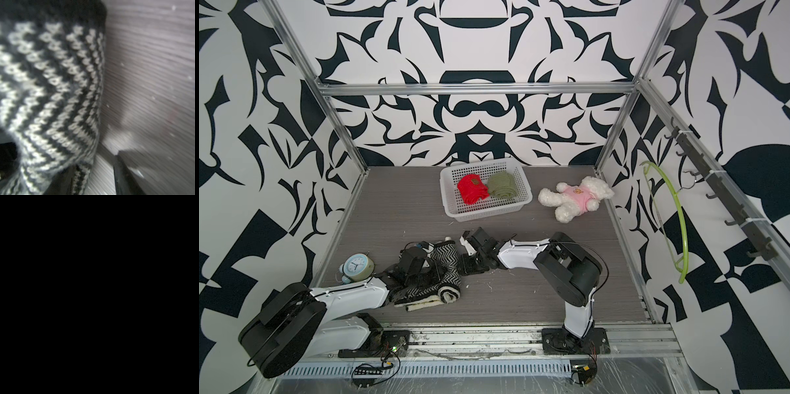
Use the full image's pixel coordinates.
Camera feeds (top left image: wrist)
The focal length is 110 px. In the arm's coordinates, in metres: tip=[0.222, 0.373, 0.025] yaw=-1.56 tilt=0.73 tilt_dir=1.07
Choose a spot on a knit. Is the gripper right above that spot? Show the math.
Knit: pixel (49, 88)
Going straight down, the gripper lands at: (98, 160)
Gap right in the image ≈ 0.003 m
Gap up in the image ≈ 0.060 m
Image right, in the arm's axes = (cos(yaw), sin(yaw)) = (cos(-1.56), sin(-1.56)) = (0.011, -1.000)
Image up, in the arm's axes = (-sin(yaw), cos(yaw)) = (1.000, 0.011)
Move = gap right * image right + gap up * image up = 0.003 * (0.011, -1.000) + 0.060 * (1.000, 0.011) = (0.060, -0.002) m
Goal = tip + move = (0.222, 0.373) + (0.060, -0.002) = (0.282, 0.371) m
Length of the move = sqrt(0.060^2 + (-0.002)^2) = 0.060 m
Lined up (within 0.02 m)? 0.060 >= 0.02, so no
